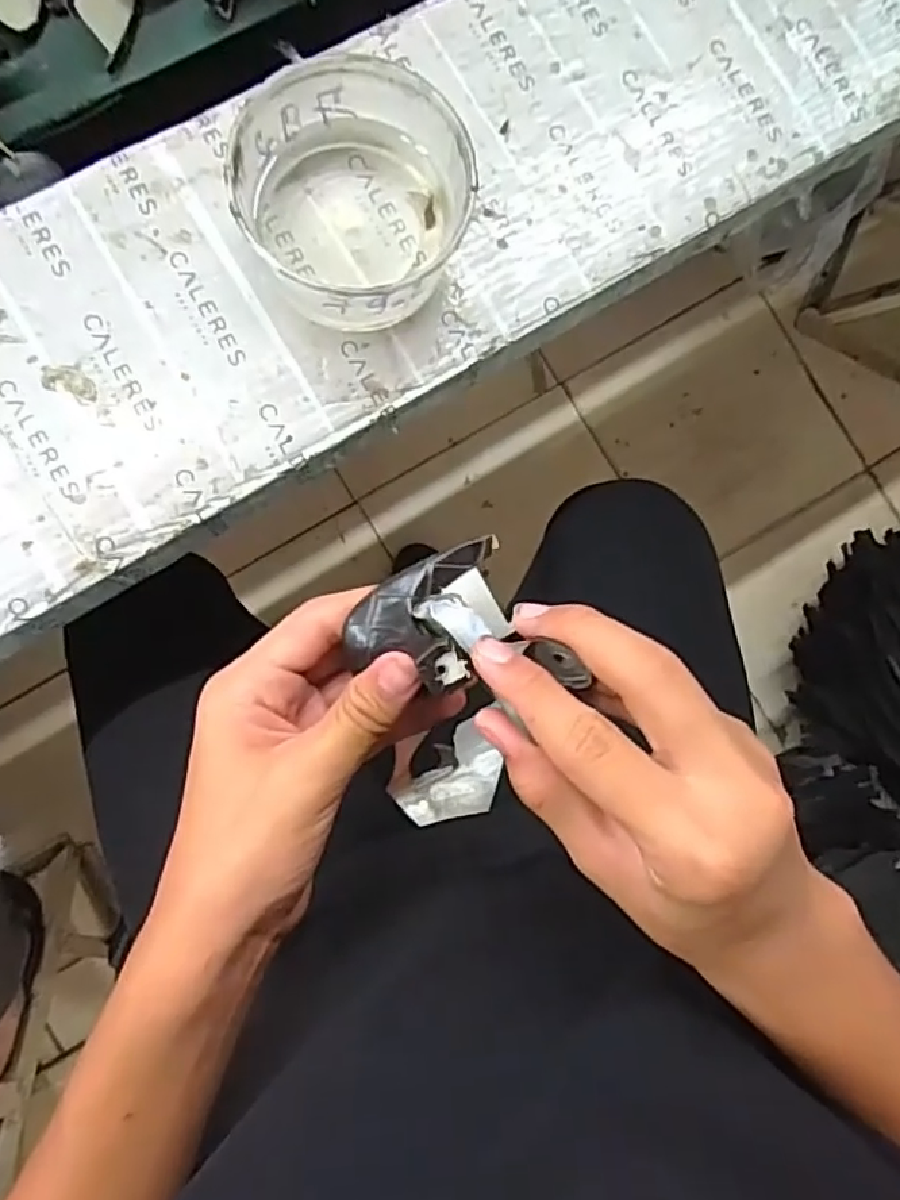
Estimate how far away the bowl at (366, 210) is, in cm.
40.1
